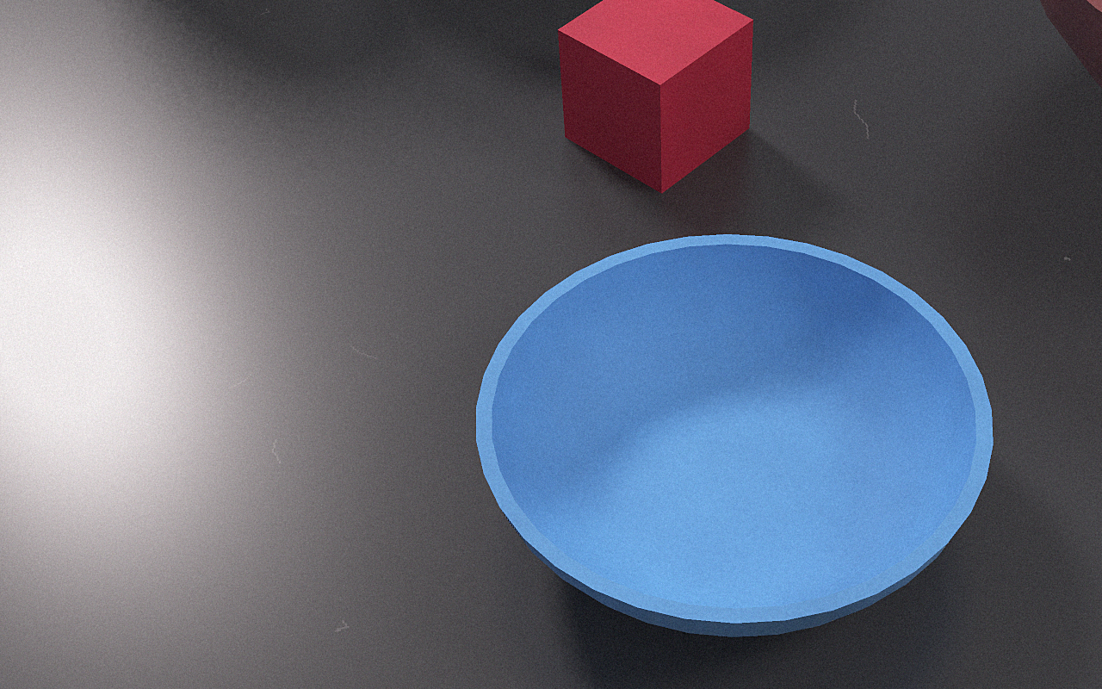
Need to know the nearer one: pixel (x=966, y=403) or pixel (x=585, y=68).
Pixel (x=966, y=403)
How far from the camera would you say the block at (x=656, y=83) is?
Roughly 374 mm
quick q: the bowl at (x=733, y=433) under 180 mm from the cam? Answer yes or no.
No
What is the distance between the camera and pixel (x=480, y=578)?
Roughly 323 mm
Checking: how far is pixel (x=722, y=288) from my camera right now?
Roughly 350 mm
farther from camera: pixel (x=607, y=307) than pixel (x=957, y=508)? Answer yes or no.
Yes
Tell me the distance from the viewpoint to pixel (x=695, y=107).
Roughly 388 mm
